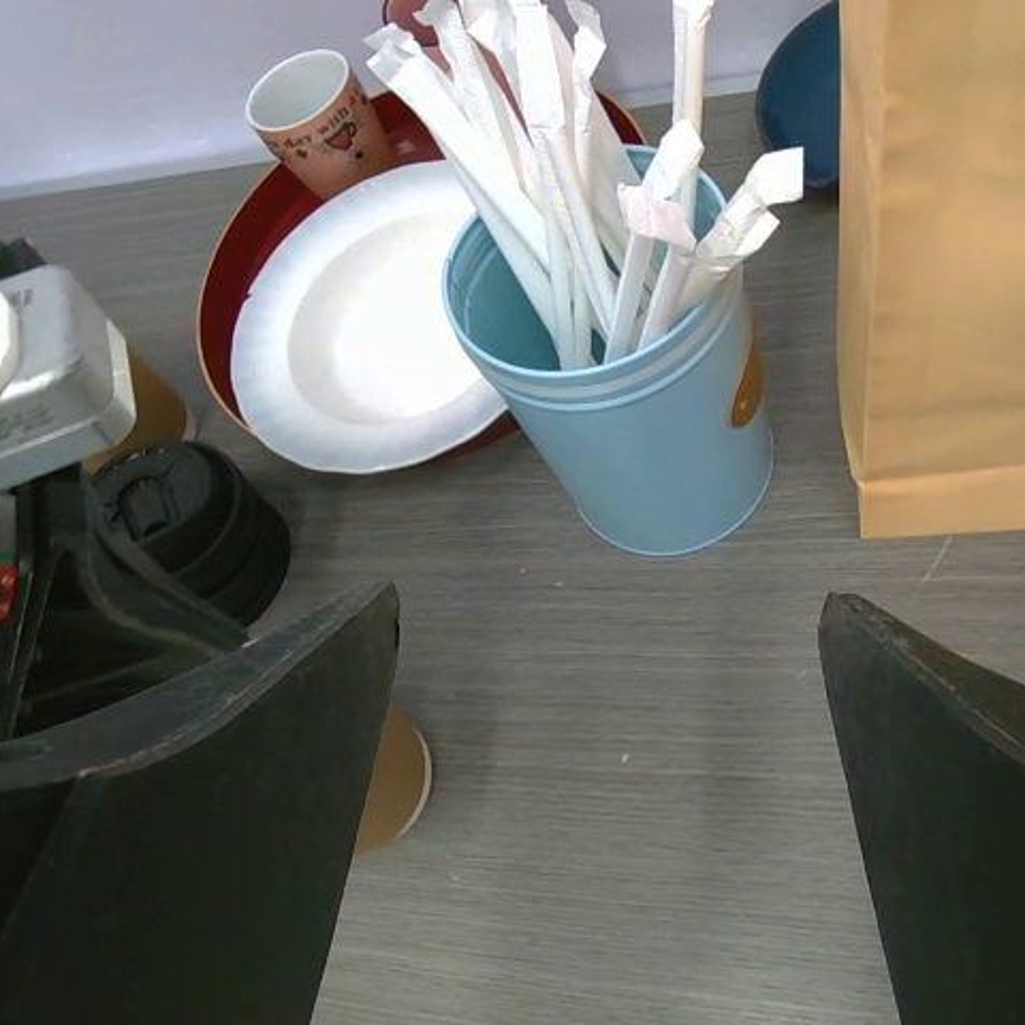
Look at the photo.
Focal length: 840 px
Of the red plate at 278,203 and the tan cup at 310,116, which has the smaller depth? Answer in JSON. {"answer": "tan cup"}
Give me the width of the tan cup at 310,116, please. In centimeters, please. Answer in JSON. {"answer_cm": 6.4}
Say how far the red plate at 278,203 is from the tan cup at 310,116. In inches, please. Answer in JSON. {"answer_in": 4.7}
